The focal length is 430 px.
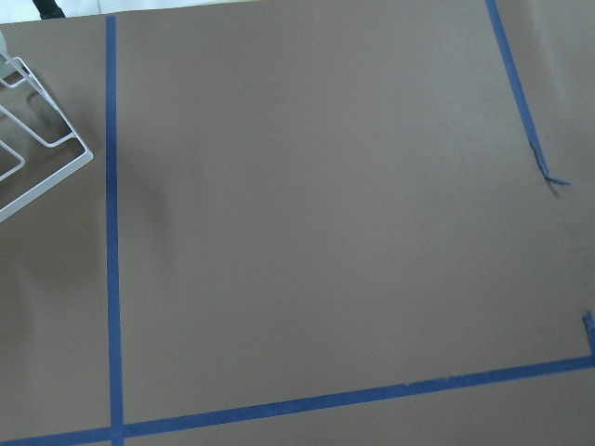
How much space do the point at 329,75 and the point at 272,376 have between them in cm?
28.8

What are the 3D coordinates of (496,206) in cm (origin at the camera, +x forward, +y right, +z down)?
(39.8, 18.3, -1.7)

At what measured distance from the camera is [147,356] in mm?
357

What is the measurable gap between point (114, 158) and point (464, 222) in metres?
0.327

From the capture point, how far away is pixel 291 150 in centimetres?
40.8

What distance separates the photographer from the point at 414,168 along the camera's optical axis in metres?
0.406

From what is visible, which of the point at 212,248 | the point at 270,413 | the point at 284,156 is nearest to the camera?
the point at 270,413

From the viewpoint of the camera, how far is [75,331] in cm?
36.1

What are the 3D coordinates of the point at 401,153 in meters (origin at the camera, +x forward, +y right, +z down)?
(0.410, 0.098, -0.068)

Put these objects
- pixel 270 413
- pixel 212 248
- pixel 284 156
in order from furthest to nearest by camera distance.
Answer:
1. pixel 284 156
2. pixel 212 248
3. pixel 270 413

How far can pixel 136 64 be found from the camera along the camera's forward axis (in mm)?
429

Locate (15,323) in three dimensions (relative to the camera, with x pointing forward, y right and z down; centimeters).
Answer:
(36.1, -23.7, 8.3)

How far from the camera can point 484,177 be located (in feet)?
1.328

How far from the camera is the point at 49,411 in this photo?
344mm

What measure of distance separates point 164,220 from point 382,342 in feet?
0.716

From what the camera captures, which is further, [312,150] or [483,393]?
[312,150]

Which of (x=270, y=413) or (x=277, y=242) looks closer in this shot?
(x=270, y=413)

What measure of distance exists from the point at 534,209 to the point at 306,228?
8.30 inches

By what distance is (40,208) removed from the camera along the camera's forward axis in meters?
0.387

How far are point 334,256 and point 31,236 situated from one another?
26.8cm

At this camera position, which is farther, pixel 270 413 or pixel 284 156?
pixel 284 156

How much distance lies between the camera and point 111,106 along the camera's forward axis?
0.416 metres

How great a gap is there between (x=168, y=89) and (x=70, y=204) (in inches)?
5.62
